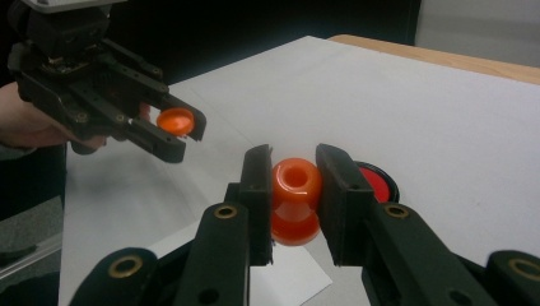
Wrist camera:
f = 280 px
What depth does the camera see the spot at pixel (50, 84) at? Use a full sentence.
The estimated depth of the spot at pixel (50, 84) from the camera is 18.4 cm.
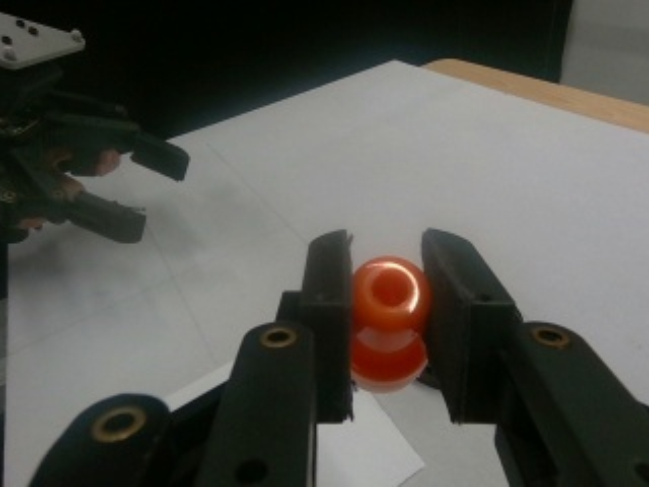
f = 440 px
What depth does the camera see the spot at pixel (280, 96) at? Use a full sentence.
The estimated depth of the spot at pixel (280, 96) from the camera is 60.0 cm.
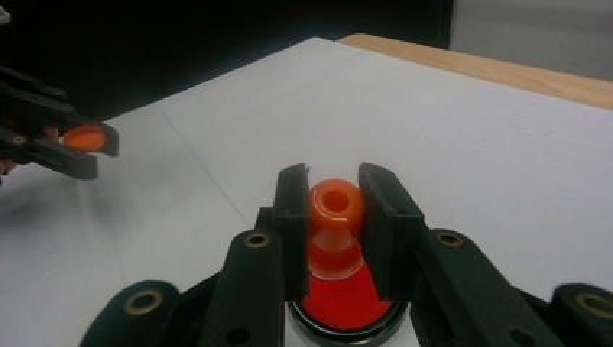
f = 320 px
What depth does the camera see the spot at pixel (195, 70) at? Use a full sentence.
The estimated depth of the spot at pixel (195, 70) from the camera is 51.8 cm.
